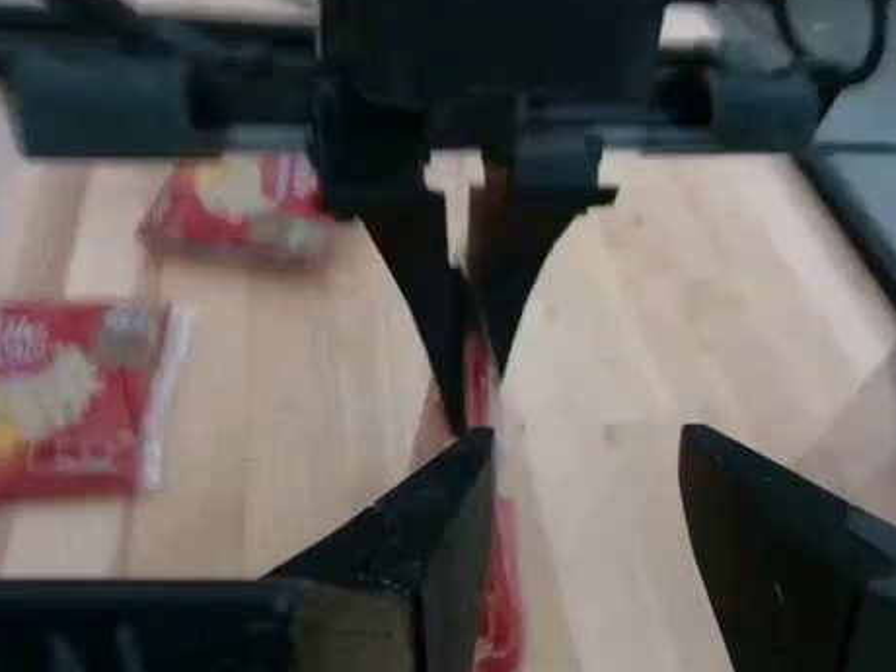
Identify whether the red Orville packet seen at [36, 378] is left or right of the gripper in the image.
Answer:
Left
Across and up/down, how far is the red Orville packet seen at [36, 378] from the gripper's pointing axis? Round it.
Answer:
24 centimeters to the left; 6 centimeters down
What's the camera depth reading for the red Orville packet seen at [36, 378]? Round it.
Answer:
29 centimeters
